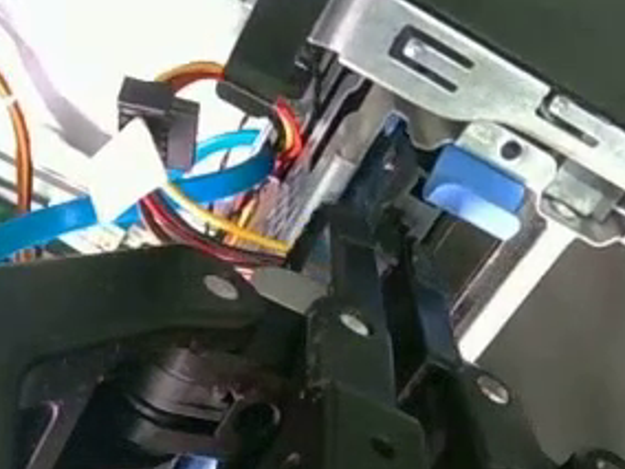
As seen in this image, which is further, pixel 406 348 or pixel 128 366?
pixel 406 348

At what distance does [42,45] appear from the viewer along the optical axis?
0.301m

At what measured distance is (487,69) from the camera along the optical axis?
0.426 feet

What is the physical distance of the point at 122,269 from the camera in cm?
10.3

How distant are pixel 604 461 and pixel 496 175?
0.173 ft

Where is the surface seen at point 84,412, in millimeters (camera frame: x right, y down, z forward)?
(-27, 21, 101)

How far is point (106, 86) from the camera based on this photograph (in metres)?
0.308

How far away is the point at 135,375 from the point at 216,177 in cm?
10.8

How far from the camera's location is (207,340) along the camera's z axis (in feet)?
0.341

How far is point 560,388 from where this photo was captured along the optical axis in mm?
244

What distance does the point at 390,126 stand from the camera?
0.523ft

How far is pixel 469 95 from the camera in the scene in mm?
132

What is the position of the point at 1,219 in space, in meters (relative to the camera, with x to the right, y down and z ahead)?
(-0.113, -0.005, 0.317)

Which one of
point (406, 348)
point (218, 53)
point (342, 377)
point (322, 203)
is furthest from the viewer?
point (218, 53)

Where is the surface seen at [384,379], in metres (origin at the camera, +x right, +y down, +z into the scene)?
(0.009, 0.018, 0.107)

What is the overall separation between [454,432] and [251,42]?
0.062 meters

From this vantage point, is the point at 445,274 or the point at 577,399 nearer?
the point at 445,274

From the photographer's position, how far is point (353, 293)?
0.125 meters

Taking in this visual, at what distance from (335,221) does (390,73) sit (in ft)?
0.094

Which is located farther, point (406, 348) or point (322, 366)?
point (406, 348)

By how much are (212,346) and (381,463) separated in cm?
2.8

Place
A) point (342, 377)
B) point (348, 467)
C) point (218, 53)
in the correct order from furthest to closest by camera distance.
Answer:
point (218, 53) > point (342, 377) > point (348, 467)

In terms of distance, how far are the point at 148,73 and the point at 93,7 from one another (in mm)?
27
